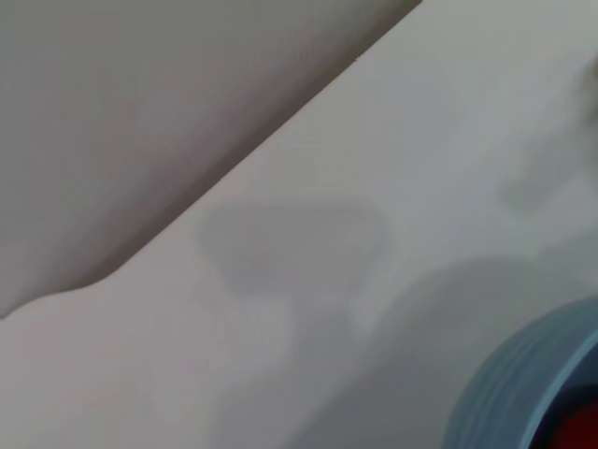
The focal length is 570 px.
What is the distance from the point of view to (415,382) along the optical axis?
28.4cm

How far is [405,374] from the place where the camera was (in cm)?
28.6

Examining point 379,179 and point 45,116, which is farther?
point 379,179

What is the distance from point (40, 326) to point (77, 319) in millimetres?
21

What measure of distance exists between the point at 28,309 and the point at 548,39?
34.1cm

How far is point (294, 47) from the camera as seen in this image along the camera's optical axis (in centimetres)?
34.2

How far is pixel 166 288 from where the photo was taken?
0.319m

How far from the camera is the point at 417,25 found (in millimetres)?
360

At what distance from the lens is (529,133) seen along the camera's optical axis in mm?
324

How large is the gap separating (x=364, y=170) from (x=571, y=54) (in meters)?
0.141

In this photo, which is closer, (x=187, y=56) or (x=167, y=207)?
(x=187, y=56)

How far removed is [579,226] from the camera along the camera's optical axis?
0.301 meters

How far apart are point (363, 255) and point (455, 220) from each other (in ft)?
0.175

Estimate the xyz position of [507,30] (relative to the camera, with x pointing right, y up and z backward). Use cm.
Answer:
(13.1, 12.0, -35.0)

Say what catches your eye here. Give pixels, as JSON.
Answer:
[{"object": "orange", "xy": [576, 431]}]

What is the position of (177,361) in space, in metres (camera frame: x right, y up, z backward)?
(-0.061, -0.071, -0.303)

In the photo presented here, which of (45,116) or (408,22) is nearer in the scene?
(45,116)

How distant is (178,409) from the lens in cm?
29.4
